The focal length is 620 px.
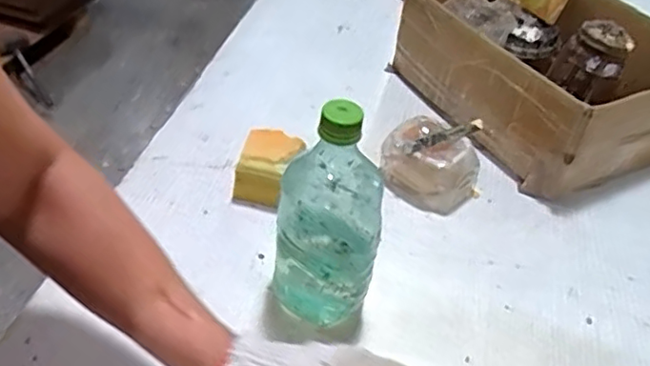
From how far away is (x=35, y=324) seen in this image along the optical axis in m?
0.514

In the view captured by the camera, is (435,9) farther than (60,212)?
Yes

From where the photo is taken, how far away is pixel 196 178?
2.211ft

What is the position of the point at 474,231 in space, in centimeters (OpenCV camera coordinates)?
(15.5, 5.0, 63.9)

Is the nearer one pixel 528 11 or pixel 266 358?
pixel 266 358

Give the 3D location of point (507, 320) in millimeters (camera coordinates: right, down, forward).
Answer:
(167, 126, 563)

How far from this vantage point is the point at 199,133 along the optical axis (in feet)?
2.377

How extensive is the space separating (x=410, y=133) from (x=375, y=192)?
0.193 metres

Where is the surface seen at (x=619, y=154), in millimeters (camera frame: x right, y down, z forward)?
(326, -31, 681)

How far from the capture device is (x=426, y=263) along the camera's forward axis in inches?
23.72

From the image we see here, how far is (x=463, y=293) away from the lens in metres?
0.579

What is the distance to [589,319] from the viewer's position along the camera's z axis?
570 mm

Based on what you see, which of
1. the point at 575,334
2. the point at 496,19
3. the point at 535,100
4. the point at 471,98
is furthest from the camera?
the point at 496,19

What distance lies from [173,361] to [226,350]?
4.1 centimetres

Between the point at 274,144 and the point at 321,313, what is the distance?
192mm

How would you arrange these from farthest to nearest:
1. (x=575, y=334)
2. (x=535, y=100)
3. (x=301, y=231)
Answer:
(x=535, y=100), (x=575, y=334), (x=301, y=231)

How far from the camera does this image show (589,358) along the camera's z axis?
0.543m

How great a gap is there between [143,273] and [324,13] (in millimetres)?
706

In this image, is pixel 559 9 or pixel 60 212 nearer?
pixel 60 212

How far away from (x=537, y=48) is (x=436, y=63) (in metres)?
0.168

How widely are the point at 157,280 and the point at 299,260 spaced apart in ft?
0.420

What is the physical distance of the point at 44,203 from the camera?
405 millimetres

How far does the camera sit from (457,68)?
0.735 metres
